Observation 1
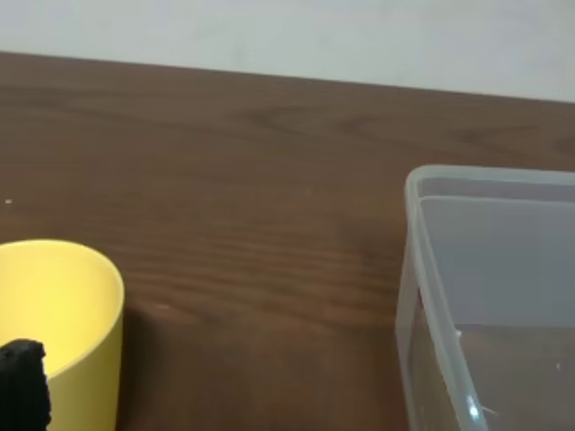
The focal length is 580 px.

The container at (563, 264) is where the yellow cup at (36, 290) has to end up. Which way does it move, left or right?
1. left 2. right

2

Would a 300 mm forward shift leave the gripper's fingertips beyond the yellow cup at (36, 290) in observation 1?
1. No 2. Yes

2

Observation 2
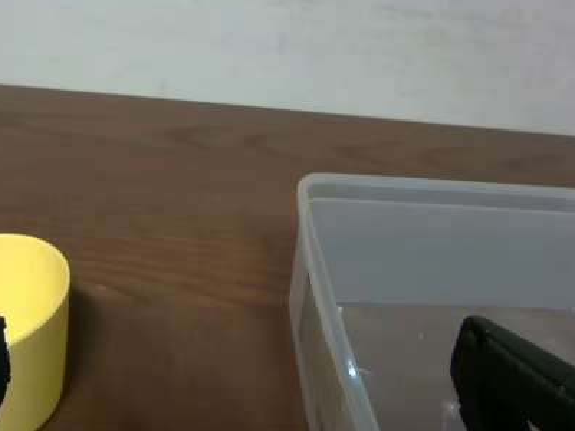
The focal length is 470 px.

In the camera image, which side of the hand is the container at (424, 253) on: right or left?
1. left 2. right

2

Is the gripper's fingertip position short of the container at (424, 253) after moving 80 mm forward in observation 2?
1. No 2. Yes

2

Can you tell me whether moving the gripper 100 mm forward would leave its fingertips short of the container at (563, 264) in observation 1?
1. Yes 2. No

1

